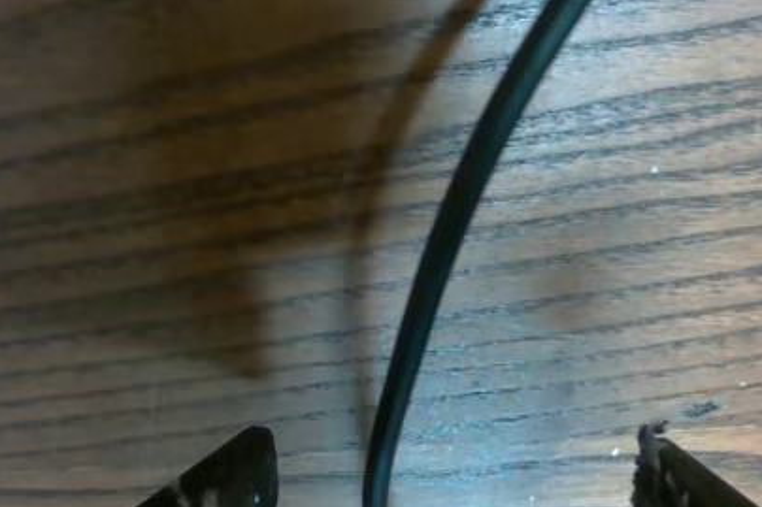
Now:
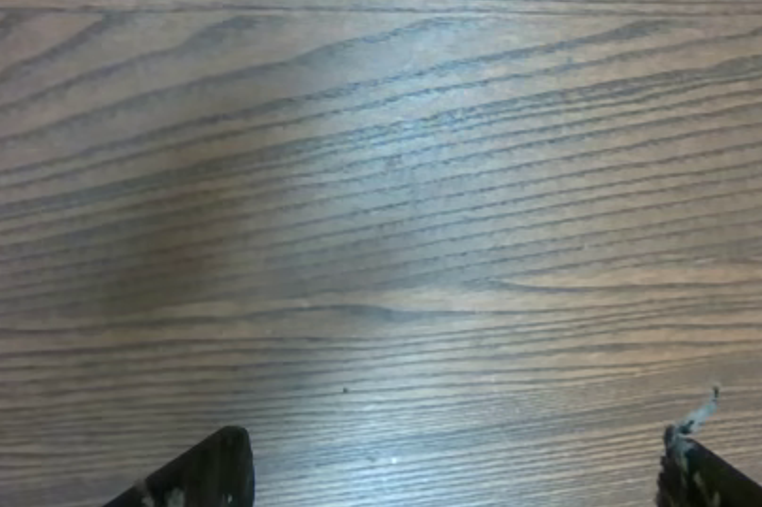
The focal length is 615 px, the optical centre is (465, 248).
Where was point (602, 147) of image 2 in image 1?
out of view
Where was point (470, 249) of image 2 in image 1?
out of view
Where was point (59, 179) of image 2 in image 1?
[77, 161]
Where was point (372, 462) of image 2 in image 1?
out of view
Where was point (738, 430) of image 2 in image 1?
out of view
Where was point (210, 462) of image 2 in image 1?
on the gripper
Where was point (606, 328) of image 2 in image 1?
out of view
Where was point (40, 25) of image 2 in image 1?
out of view
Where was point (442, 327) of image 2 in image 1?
out of view
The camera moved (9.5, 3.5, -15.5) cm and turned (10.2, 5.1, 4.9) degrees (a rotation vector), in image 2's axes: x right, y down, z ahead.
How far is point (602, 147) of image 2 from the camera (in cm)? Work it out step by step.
Same point in image 1: out of view, so can't triangulate
Depth by eye ~ 29.4 cm
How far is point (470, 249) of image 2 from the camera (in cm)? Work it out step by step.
Same point in image 1: out of view, so can't triangulate
Depth by eye ~ 28.6 cm
